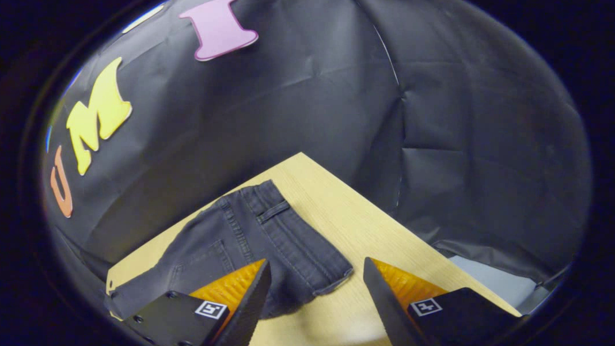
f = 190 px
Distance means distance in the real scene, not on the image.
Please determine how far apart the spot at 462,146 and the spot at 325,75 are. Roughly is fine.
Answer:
50 cm
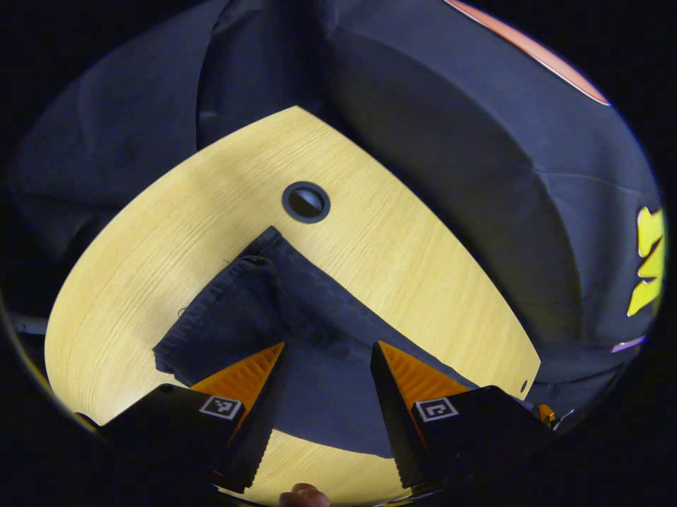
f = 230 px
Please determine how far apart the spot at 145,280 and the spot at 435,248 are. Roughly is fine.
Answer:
47 cm
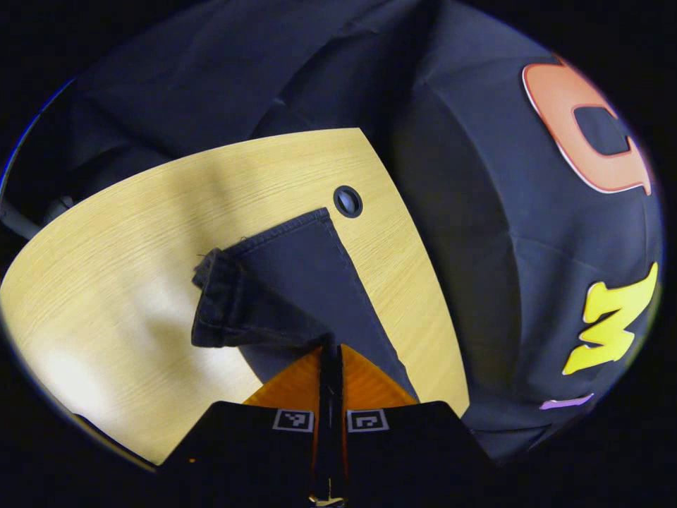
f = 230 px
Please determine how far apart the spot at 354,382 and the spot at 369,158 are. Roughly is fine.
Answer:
45 cm
